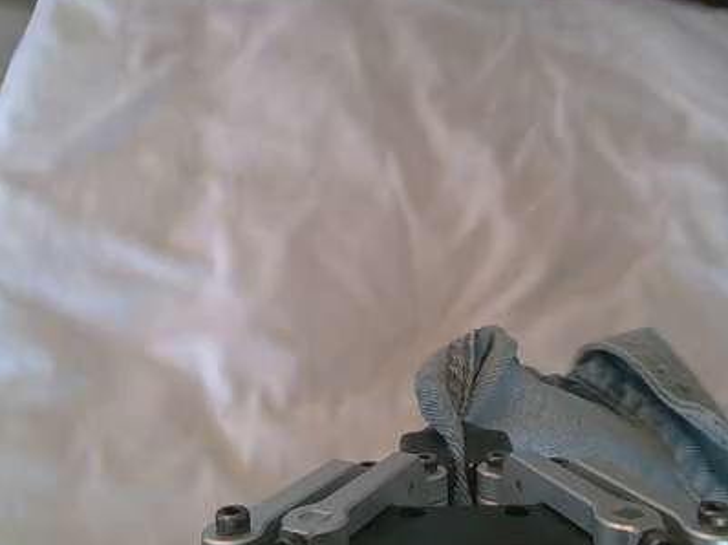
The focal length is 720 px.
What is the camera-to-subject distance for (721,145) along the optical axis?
1120mm

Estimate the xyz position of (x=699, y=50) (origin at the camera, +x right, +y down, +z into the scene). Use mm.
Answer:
(651, -432, 1356)

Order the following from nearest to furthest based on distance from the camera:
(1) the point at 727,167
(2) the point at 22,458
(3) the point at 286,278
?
(2) the point at 22,458
(3) the point at 286,278
(1) the point at 727,167

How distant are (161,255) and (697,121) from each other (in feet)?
3.119

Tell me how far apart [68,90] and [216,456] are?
54.7cm

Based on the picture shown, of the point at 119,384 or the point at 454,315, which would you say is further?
the point at 454,315

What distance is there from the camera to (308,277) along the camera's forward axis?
2.291 feet

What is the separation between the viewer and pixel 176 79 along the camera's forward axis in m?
0.967

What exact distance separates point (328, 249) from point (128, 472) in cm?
30.1

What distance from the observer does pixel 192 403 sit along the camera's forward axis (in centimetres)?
58.0

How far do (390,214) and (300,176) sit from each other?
11.5 centimetres

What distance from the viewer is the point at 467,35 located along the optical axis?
1316 mm

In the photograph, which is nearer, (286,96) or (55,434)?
(55,434)

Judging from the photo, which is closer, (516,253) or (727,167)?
(516,253)

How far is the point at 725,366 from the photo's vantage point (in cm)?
73.8

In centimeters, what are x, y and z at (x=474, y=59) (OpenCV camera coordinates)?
(19.1, -36.7, 123.4)

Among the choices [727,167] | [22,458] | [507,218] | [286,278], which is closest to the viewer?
[22,458]

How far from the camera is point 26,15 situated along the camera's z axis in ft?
4.447

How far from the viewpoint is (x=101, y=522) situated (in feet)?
1.575

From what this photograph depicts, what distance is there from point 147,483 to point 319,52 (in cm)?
76.0

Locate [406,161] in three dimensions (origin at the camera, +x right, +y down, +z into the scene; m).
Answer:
(0.055, -0.138, 0.903)

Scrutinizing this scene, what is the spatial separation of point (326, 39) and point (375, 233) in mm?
493

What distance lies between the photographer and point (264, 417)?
0.581 metres
